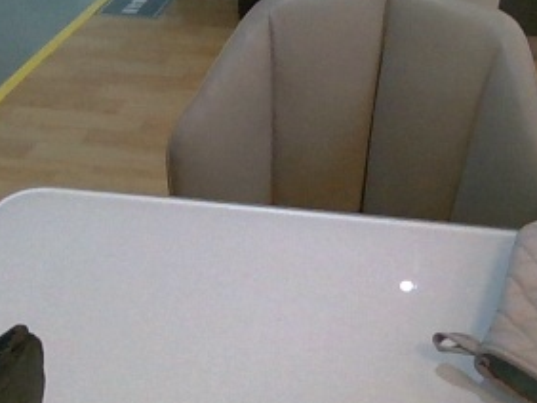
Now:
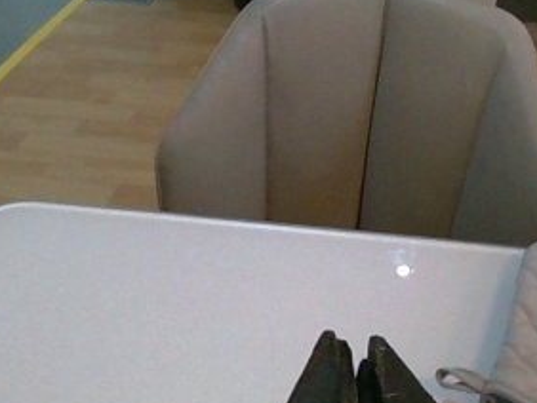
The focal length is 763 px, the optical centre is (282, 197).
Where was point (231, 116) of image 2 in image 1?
[239, 109]
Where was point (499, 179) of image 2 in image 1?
[496, 168]
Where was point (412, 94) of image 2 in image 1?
[411, 87]
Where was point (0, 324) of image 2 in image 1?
[22, 296]
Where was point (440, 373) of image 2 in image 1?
[437, 337]
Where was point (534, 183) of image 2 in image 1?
[528, 171]
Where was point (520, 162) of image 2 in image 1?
[515, 152]
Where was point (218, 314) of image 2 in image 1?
[227, 288]
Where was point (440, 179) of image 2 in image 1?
[439, 170]
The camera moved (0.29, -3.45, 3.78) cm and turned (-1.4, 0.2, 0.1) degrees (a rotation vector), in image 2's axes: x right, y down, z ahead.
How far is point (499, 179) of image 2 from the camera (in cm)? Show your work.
Same point in image 1: (496, 168)
Lens distortion: small
Corrected for the turn = (496, 168) rotated by (1.4, -0.2, -0.1) degrees = (493, 149)
Shift in y = 149 − 179 = -30 px
Pixels from centre = 149 − 197 = -48 px
Depth = (focal length × move down − pixels from centre × move ahead) ÷ shift = (763 × (-3.45) − (-48) × 3.78) ÷ (-30) = (-2632.35 − (-181.44)) ÷ (-30) = -2450.91 ÷ (-30) = 81.7 cm
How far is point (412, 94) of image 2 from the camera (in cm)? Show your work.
Same point in image 1: (411, 87)
Lens distortion: small
Corrected for the turn = (411, 87) rotated by (1.4, -0.2, -0.1) degrees = (409, 68)
Shift in y = 68 − 94 = -26 px
Pixels from centre = 68 − 197 = -129 px
Depth = (focal length × move down − pixels from centre × move ahead) ÷ shift = (763 × (-3.45) − (-129) × 3.78) ÷ (-26) = (-2632.35 − (-487.62)) ÷ (-26) = -2144.73 ÷ (-26) = 82.5 cm
